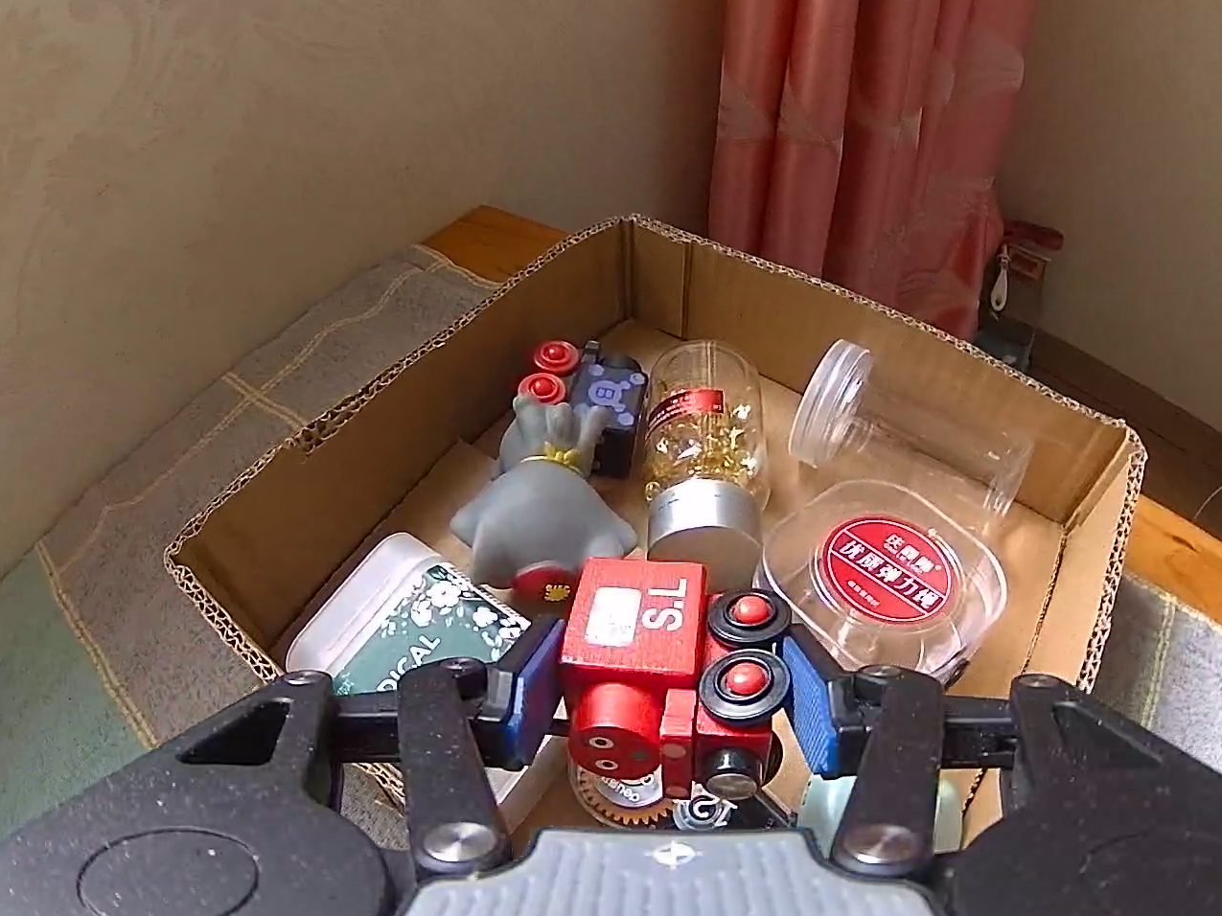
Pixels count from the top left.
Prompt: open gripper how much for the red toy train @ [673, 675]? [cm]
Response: Approx. 4.1 centimeters.

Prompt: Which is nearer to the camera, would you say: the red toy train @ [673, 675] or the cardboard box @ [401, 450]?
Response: The red toy train.

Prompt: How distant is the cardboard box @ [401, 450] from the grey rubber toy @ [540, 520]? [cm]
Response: Approx. 8.2 centimeters.

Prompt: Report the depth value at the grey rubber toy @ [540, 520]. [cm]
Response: Approx. 22.3 centimeters.

